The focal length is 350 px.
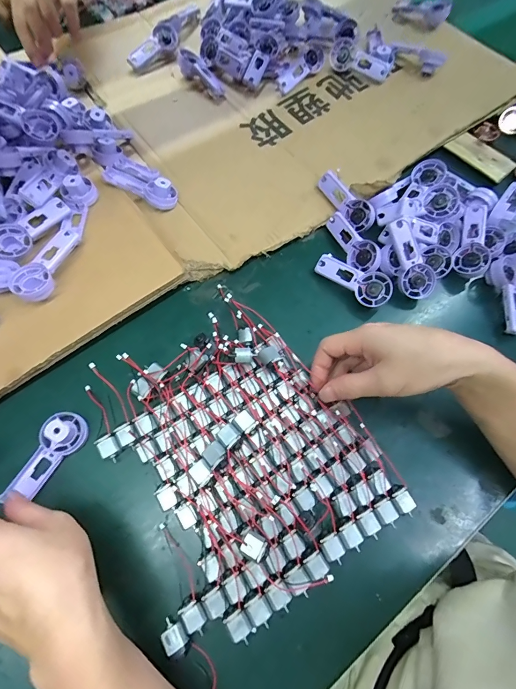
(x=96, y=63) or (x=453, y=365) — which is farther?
(x=96, y=63)

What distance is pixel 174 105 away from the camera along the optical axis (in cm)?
52.2

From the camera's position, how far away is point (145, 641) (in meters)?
0.292

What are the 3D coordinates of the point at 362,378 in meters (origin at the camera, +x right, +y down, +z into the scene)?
(0.090, 0.029, 0.300)

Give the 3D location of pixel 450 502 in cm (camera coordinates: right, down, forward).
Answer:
(18.8, 15.4, 34.2)

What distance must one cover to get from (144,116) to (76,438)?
0.460 meters

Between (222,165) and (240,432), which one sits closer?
(240,432)

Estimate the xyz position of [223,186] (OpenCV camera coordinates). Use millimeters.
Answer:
(-48, -215, 476)

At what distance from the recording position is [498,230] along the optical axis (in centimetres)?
42.9

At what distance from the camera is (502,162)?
19.39 inches

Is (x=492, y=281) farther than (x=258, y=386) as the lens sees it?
Yes

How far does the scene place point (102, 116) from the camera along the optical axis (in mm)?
479

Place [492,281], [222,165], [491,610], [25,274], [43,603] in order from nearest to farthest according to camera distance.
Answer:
[43,603] → [491,610] → [25,274] → [492,281] → [222,165]

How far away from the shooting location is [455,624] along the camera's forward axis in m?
0.304

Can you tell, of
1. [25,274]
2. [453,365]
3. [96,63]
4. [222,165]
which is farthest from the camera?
[96,63]

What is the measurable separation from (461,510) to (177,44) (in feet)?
2.500

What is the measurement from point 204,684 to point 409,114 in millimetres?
728

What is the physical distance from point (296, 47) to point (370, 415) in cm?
58.8

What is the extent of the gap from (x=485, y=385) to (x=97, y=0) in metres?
0.878

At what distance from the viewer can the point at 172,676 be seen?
10.97 inches

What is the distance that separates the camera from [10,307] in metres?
0.376

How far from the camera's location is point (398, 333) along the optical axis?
29.4 centimetres

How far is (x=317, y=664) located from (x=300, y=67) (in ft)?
2.377
